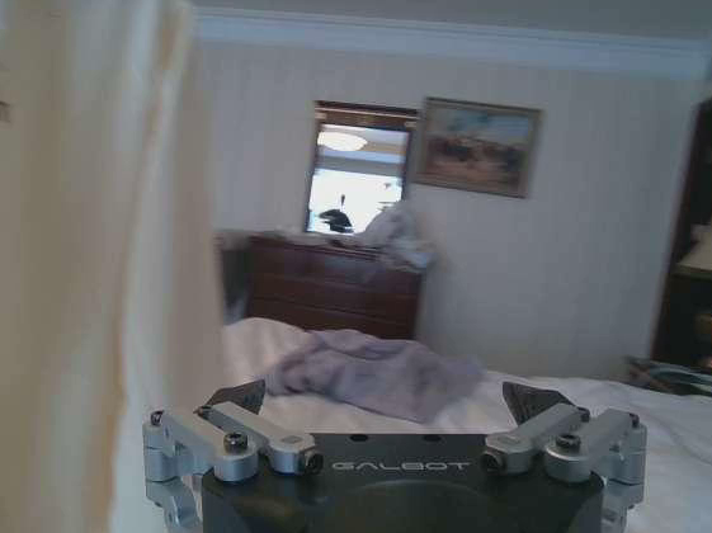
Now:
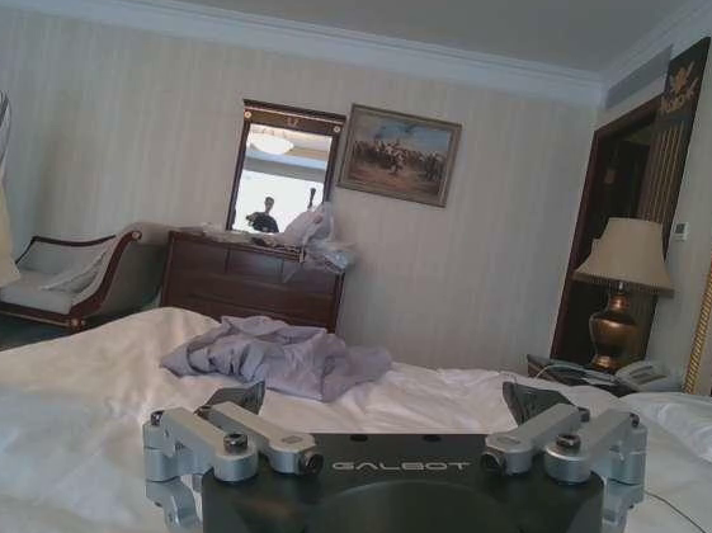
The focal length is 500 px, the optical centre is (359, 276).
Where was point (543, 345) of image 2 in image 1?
[638, 346]
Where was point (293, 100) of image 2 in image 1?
[365, 98]
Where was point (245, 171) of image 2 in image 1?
[317, 170]
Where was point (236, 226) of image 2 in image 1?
[313, 227]
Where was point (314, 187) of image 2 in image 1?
[387, 182]
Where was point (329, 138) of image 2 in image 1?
[402, 133]
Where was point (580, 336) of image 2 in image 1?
[684, 336]
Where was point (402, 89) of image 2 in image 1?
[477, 77]
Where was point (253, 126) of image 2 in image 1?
[324, 126]
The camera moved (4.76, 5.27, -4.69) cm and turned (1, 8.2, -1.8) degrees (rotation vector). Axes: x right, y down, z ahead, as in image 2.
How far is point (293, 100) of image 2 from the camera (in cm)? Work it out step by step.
Same point in image 1: (365, 98)
Lens distortion: small
Without the rotation = (365, 98) rotated by (-1, -8.2, 1.8) degrees = (299, 106)
Disparity in x = 299 - 293 = 6 px, too small to triangulate
Depth ≈ 359.6 cm
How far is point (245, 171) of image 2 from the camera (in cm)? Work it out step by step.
Same point in image 1: (317, 170)
Lens distortion: small
Without the rotation = (317, 170) rotated by (-1, -8.2, 1.8) degrees = (247, 174)
Disparity in y = 174 - 171 = 3 px, too small to triangulate
Depth ≈ 358.5 cm
